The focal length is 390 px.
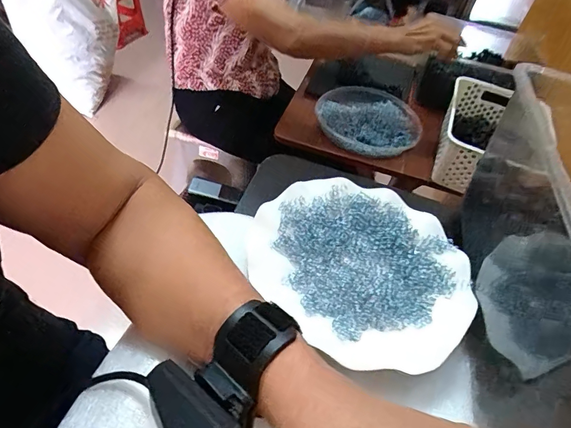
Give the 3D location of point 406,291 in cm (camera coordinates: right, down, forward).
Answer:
(9.8, 6.3, 31.9)

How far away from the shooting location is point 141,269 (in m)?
0.265

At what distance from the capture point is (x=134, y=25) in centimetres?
246.7

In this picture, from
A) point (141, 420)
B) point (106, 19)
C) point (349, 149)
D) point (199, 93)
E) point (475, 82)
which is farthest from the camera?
point (106, 19)

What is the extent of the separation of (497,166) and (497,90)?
68.5cm

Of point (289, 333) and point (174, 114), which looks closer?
point (289, 333)

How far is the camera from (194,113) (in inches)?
44.28

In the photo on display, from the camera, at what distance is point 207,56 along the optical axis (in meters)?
0.978

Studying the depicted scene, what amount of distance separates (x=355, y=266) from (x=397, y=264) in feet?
0.121

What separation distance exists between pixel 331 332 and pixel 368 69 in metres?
0.954

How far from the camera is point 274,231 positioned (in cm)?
33.9

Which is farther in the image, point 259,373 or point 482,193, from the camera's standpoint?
point 482,193

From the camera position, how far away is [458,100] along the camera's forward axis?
3.215 feet

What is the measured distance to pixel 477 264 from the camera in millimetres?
356

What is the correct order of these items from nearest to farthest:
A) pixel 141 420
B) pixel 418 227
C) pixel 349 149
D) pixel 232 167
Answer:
pixel 141 420 < pixel 418 227 < pixel 349 149 < pixel 232 167

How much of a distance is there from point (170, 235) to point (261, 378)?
123mm

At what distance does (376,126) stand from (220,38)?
1.423ft

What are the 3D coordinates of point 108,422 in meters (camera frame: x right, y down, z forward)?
(-0.108, 0.126, 0.235)

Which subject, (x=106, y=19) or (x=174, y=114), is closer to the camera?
(x=174, y=114)

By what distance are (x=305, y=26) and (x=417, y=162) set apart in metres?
0.363

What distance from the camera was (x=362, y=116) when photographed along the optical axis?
88.3 cm

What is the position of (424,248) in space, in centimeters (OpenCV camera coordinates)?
(12.3, 3.1, 35.0)

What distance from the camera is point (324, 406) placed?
0.173 metres
